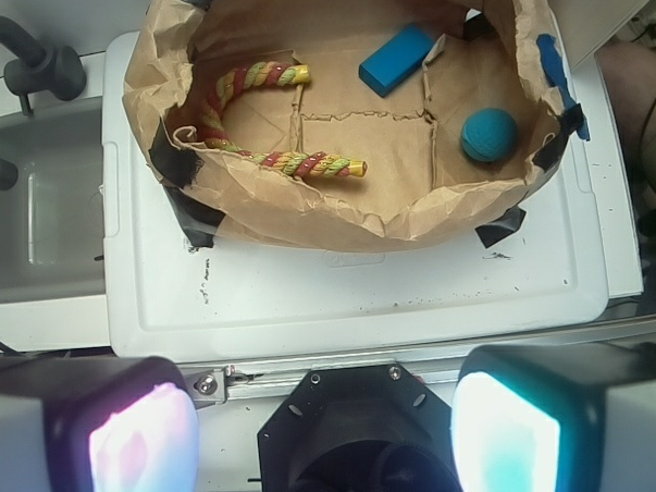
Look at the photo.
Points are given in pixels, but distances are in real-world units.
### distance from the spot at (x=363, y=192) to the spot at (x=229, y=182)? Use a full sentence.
The distance separating the spot at (x=363, y=192) and the spot at (x=229, y=182) is roughly 13.9 cm.

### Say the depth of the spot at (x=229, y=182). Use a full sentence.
Looking through the camera, the spot at (x=229, y=182) is about 16.4 cm away.

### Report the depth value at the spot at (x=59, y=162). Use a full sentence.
From the viewpoint of this photo, the spot at (x=59, y=162) is 32.6 cm away.

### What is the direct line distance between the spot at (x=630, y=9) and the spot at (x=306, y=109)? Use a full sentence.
The distance separating the spot at (x=630, y=9) and the spot at (x=306, y=109) is roughly 25.1 cm.

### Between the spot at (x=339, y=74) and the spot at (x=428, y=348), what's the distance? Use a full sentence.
Going straight from the spot at (x=339, y=74) to the spot at (x=428, y=348) covers 23.0 cm.

